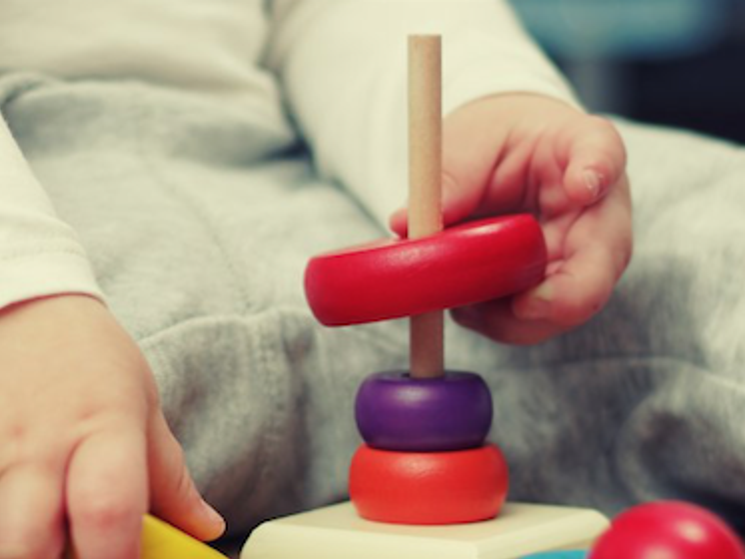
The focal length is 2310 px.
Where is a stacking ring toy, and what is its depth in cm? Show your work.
Location: (426, 272)
Edge pixels: (306, 296), (546, 248)
Size in the image = √((546 - 306)² + (296 - 248)²) = 245 px
True size ≈ 6.5 cm
Depth = focal length × true size / size in the image = 2310 × 6.5 / 245 = 61.3 cm
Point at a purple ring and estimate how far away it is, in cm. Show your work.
Location: (424, 412)
Edge pixels: (354, 412), (492, 412)
Size in the image = 492 - 354 = 138 px
True size ≈ 3.8 cm
Depth = focal length × true size / size in the image = 2310 × 3.8 / 138 = 63.6 cm
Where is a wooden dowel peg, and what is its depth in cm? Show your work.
Location: (426, 190)
Edge pixels: (422, 34), (426, 378)
Size in the image = √((426 - 422)² + (378 - 34)²) = 344 px
True size ≈ 9.4 cm
Depth = focal length × true size / size in the image = 2310 × 9.4 / 344 = 63.1 cm
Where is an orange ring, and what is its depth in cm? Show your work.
Location: (428, 486)
Edge pixels: (350, 486), (508, 486)
Size in the image = 508 - 350 = 158 px
True size ≈ 4.3 cm
Depth = focal length × true size / size in the image = 2310 × 4.3 / 158 = 62.9 cm
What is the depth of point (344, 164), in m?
0.761
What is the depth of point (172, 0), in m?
0.749
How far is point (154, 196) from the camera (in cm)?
69.4
